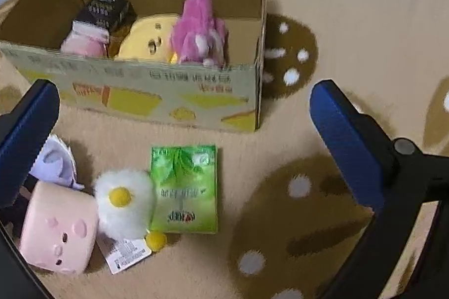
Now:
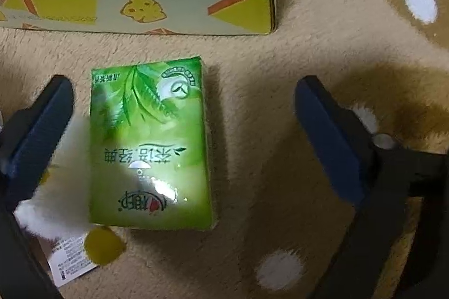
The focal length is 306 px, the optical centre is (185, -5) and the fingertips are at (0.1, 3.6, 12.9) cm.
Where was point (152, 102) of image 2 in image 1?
[189, 166]
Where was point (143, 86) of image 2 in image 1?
[184, 158]
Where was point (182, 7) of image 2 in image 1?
[207, 116]
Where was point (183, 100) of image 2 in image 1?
[206, 166]
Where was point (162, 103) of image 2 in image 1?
[195, 167]
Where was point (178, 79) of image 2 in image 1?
[203, 155]
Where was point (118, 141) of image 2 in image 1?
[169, 185]
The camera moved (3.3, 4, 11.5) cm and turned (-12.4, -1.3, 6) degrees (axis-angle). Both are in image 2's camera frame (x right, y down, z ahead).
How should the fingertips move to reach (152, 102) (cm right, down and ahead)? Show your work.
Same point in image 1: (189, 166)
Lens distortion: too large to triangulate
Depth: about 12.1 cm
Right of the camera: about -1.3 cm
Down from the camera: about 4.4 cm
From the fingertips = (right, down, depth) - fingertips = (-1.3, 4.4, 12.1) - (0.1, 3.6, 12.9) = (-1.4, 0.8, -0.8) cm
If I closed now, would that point be between the fingertips? yes
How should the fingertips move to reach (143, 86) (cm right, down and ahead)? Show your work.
Same point in image 1: (184, 158)
Lens distortion: large, but it has little effect on this depth
Without the rotation = (184, 158) rotated by (12.4, 1.3, -6) degrees = (203, 80)
Shift in x = 203 - 143 = 60 px
Pixels from centre = 203 - 185 = 18 px
Depth = (focal length * move right - pixels from centre * move ahead) / shift = (306 * 3.3 - 18 * 11.5) / 60 = (1009.8 - 207) / 60 = 802.8 / 60 = 13.4 cm
Right of the camera: about -1.9 cm
Down from the camera: about 4.2 cm
From the fingertips = (right, down, depth) - fingertips = (-1.9, 4.2, 13.4) - (0.1, 3.6, 12.9) = (-2.0, 0.6, 0.5) cm
If I closed now, would that point be between the fingertips? maybe
